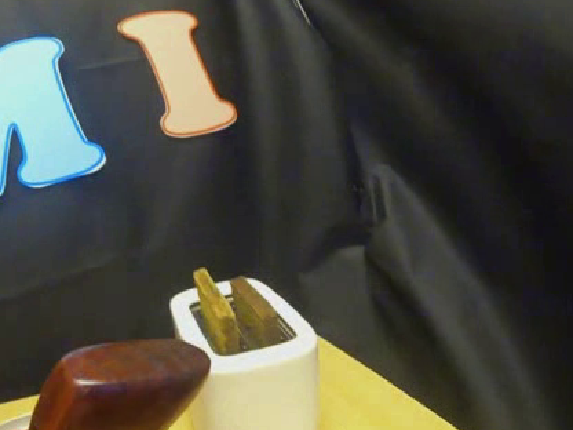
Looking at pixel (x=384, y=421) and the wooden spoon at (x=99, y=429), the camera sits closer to the wooden spoon at (x=99, y=429).
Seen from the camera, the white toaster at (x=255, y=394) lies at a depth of 35.3 cm.
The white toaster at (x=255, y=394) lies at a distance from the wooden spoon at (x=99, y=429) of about 31.3 cm.
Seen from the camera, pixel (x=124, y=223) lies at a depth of 78.0 cm.
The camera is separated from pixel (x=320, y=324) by 99.8 cm.
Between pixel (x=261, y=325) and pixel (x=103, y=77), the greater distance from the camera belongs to pixel (x=103, y=77).
